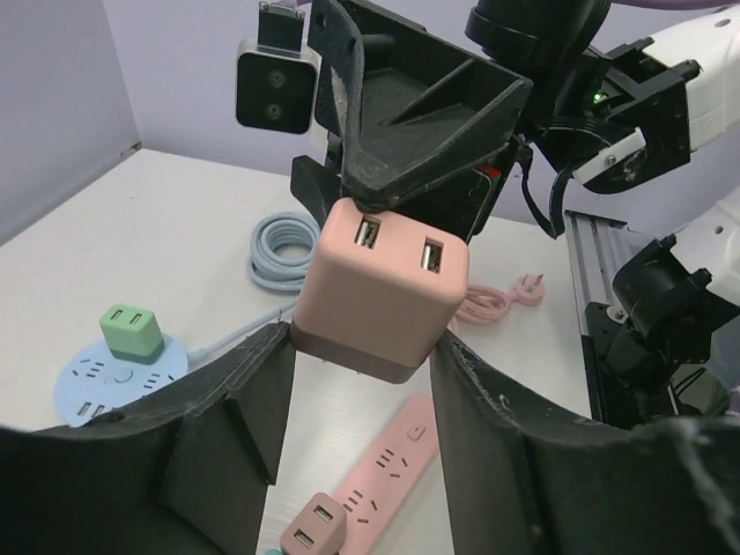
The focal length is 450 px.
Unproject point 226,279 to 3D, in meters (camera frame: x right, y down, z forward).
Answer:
(-0.175, -0.003, 0.532)

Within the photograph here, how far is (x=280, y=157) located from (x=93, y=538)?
0.743 metres

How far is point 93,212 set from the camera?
0.608 m

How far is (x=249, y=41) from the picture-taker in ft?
0.765

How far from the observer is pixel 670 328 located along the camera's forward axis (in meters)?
0.374

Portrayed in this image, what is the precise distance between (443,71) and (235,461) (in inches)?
5.73

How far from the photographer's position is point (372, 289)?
112mm

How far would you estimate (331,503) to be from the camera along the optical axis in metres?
0.285

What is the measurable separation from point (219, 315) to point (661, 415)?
1.511ft

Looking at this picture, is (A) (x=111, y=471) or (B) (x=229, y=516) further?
(B) (x=229, y=516)

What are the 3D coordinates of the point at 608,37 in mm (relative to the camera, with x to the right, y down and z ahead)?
(283, -296, 543)

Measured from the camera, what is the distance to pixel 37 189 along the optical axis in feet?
2.049

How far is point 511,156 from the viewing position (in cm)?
18.6

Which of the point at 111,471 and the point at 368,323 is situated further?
the point at 368,323

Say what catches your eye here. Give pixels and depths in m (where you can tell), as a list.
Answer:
- green plug (131,332): 0.374 m
- coiled blue-grey cable (283,249)
- blue round disc (116,376): 0.389 m

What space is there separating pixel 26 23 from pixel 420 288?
703 millimetres

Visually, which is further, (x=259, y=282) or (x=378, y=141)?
(x=259, y=282)

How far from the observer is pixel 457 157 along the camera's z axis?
0.457 feet
